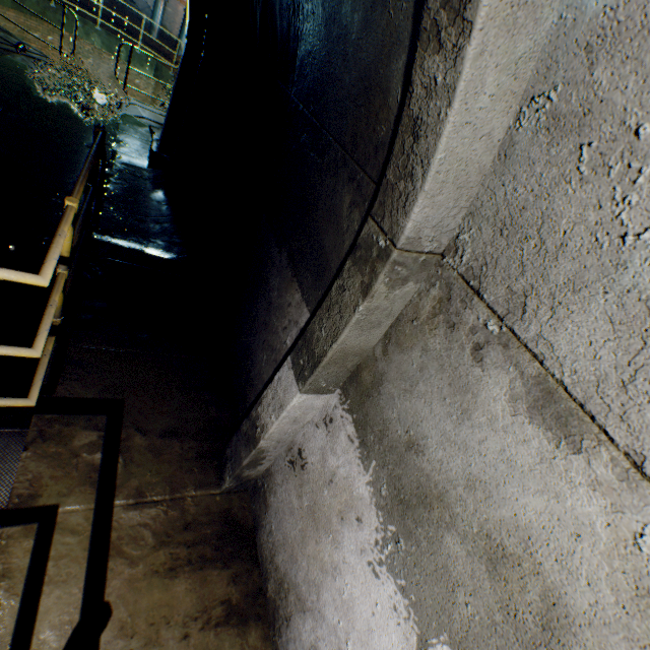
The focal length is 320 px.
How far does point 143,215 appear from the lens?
568cm

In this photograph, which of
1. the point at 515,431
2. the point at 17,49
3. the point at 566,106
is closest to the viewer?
the point at 566,106

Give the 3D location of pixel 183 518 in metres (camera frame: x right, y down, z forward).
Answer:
(-0.94, 1.29, 2.16)

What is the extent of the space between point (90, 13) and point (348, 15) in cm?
1944

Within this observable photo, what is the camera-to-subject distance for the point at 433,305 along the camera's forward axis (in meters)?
1.33

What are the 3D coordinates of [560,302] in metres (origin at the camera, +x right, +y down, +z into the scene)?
(0.65, -0.06, 0.90)

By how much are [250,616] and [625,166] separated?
2.73 m

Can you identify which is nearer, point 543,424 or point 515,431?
point 543,424

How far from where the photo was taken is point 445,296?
1273mm

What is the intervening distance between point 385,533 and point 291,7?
3.78 meters

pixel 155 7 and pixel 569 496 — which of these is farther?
pixel 155 7

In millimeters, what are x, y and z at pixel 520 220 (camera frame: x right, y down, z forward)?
(594, -316, 987)

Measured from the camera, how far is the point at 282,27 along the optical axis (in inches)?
118

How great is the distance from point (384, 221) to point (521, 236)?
484 millimetres

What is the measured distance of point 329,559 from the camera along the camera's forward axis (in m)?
1.67

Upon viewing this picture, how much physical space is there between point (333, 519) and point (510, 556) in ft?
3.04

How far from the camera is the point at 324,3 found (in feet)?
6.77

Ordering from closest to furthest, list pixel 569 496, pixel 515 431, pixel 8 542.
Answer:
1. pixel 569 496
2. pixel 515 431
3. pixel 8 542

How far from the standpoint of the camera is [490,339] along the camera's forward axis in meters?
1.10

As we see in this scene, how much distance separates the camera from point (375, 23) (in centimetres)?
157

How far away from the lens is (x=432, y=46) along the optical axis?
3.05ft

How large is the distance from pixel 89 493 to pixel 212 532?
80 centimetres

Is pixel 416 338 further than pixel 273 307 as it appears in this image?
No
